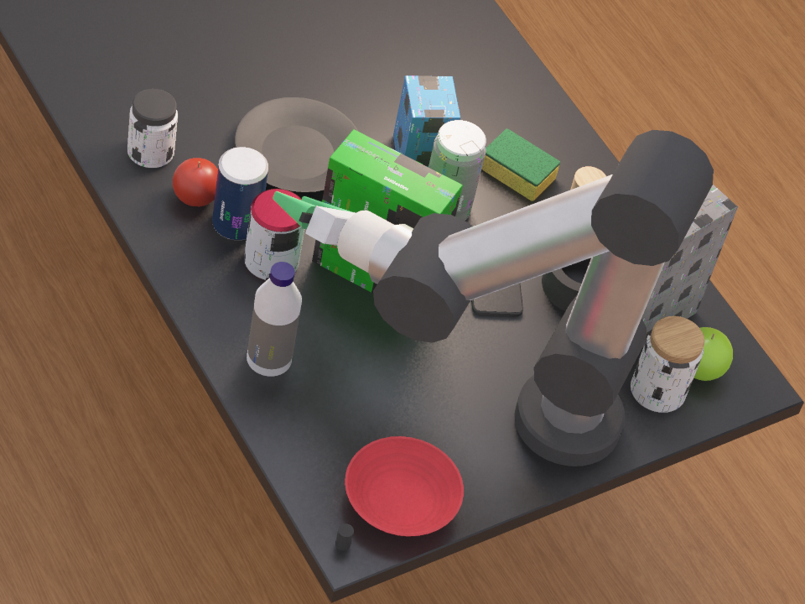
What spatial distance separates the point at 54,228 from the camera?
3.80 metres

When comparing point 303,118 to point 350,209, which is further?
point 303,118

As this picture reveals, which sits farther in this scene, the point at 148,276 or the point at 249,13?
the point at 249,13

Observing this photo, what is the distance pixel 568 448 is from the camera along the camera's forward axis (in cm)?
282.2

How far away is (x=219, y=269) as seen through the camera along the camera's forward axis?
9.747 feet

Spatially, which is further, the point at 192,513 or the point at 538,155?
the point at 192,513

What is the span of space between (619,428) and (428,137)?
1.650ft

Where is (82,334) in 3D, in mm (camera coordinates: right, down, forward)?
(-527, 53, 3664)

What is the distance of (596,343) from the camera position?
2695mm

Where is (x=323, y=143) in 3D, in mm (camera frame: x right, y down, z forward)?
(-112, -224, 3137)

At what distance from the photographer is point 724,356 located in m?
2.93

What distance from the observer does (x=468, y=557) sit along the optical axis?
3496 mm

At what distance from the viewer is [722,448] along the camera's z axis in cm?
370.2

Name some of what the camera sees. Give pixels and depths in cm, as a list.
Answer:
- plate (294, 140): 313.2 cm
- box (423, 115): 303.3 cm

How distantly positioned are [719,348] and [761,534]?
2.514 feet

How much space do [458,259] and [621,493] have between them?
1.10 m

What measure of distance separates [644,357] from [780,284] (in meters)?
1.14

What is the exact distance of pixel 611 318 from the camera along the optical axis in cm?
265.4
